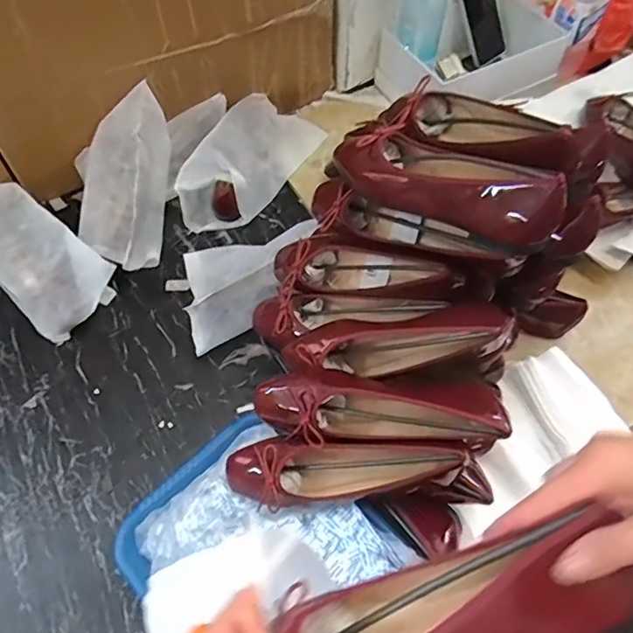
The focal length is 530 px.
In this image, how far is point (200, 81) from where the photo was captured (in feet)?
3.031

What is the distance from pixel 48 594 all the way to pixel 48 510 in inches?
3.94

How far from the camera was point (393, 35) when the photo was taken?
3.129 feet

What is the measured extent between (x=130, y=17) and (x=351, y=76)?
16.75 inches

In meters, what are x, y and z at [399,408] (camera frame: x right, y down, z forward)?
(0.087, 0.097, 0.554)

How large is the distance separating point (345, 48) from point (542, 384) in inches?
27.22

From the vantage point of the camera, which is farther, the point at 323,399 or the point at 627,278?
the point at 627,278

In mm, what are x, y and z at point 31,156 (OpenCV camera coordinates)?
(-525, -293, 972)

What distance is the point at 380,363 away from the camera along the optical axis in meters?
0.602

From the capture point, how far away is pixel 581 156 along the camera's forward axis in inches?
19.07

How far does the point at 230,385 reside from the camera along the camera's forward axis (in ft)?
2.529

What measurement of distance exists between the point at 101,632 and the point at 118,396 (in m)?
0.294

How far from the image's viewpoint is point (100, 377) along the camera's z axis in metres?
0.774

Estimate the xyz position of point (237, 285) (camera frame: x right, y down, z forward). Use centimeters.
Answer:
(-11.2, -4.4, 74.9)

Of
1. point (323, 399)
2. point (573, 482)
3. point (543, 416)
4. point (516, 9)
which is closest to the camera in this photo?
point (573, 482)

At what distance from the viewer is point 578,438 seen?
0.670 metres

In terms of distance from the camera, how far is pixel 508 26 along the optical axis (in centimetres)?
105.6

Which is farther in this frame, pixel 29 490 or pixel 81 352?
pixel 81 352

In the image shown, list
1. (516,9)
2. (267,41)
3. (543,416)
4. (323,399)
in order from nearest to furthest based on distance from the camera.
1. (323,399)
2. (543,416)
3. (267,41)
4. (516,9)

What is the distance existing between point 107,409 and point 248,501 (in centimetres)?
27.7

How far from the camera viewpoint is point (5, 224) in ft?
2.720

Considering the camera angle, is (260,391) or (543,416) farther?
(543,416)

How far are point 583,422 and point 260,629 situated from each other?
1.727 ft
